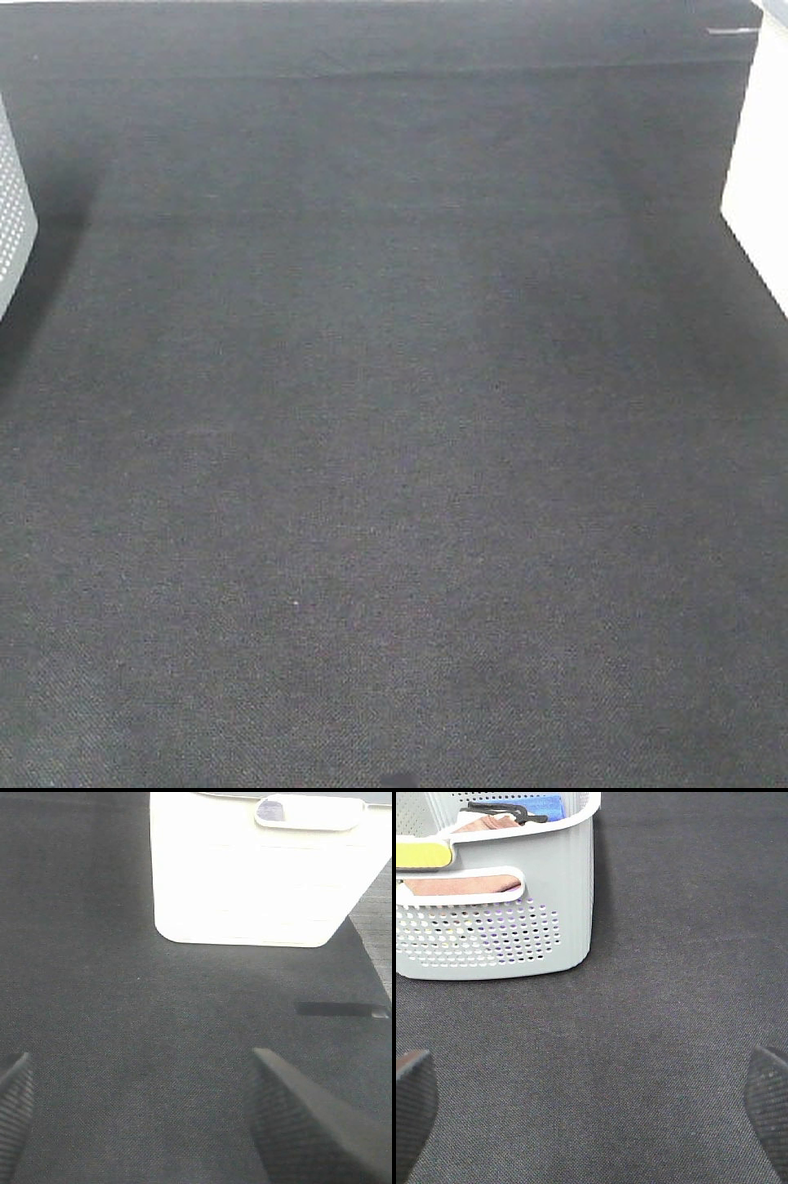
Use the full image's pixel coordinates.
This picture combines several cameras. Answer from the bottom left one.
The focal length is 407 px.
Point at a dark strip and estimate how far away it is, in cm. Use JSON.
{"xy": [341, 1010], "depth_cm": 43.6}
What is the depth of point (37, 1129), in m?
0.342
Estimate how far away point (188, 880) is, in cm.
40.2
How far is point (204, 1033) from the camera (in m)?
0.409
